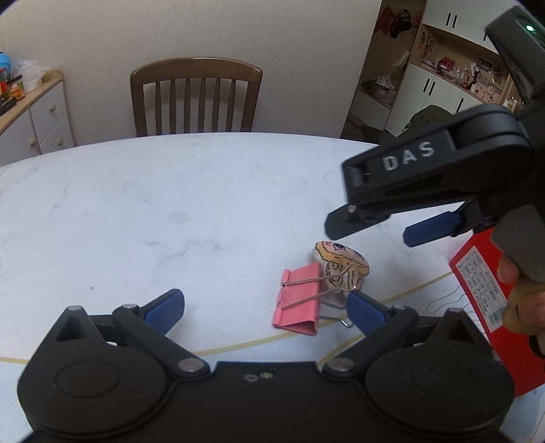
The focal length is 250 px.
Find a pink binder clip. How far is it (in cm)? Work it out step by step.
Position in the image: (298, 305)
Edges: (313, 335), (314, 262)
Size in the image = √((314 − 313)² + (335 − 262)²) = 73 px
Real size ≈ 5.5 cm
Distance from the camera = focal length × real size ÷ size in the image = 250 × 5.5 ÷ 73 = 18.8 cm
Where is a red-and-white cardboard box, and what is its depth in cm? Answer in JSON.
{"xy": [476, 262], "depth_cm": 21.5}
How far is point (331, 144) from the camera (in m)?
0.40
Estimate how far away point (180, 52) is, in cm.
70.9
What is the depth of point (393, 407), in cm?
4.1
